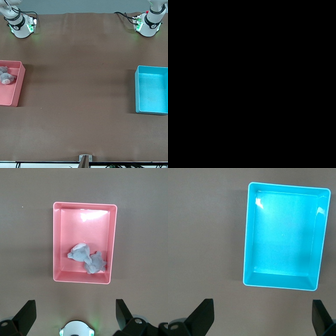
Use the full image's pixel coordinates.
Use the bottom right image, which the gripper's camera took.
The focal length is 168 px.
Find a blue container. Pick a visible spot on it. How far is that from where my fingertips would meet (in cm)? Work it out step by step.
Where the fingertips would meet: at (262, 309), depth ≈ 16.4 cm
Blue container: at (283, 239), depth ≈ 61.3 cm
Ahead = object depth − fingertip depth = 61.3 − 16.4 = 44.9 cm
Right of the fingertips ≈ 4.6 cm
Down from the fingertips ≈ -8.6 cm
Total distance = √(ahead² + right² + down²) = √(44.9² + 4.6² + (-8.6)²) = 45.9 cm
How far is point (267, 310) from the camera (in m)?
0.665
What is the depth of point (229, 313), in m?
0.668
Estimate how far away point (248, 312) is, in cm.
66.7
